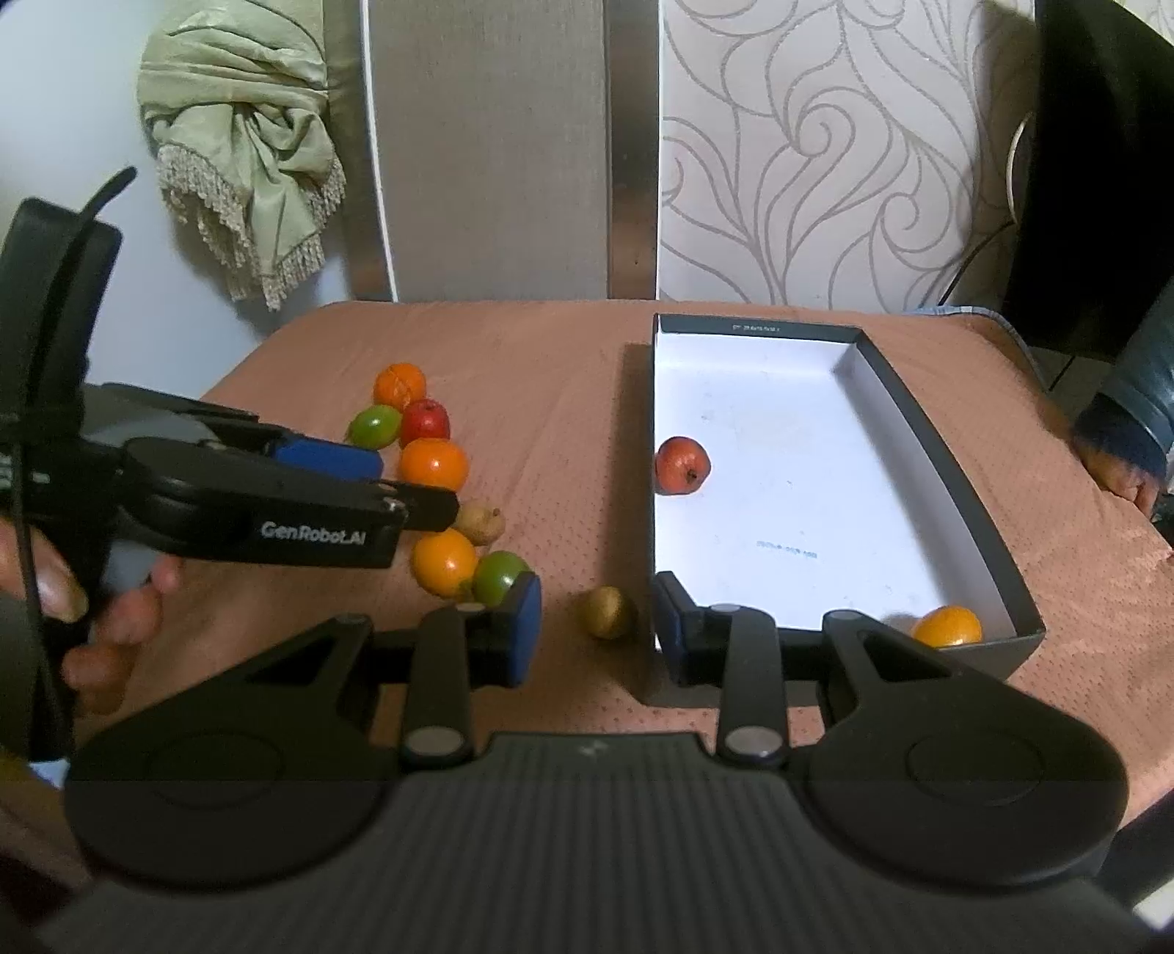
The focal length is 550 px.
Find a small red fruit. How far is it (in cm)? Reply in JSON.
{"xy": [683, 464], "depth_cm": 28.7}
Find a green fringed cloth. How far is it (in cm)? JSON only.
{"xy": [243, 147], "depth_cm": 43.1}
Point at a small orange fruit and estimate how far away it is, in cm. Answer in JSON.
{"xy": [947, 626], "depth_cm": 18.9}
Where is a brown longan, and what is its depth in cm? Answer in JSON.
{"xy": [610, 613], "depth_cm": 21.9}
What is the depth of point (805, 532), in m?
0.277
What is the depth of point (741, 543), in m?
0.273
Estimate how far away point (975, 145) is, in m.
0.491
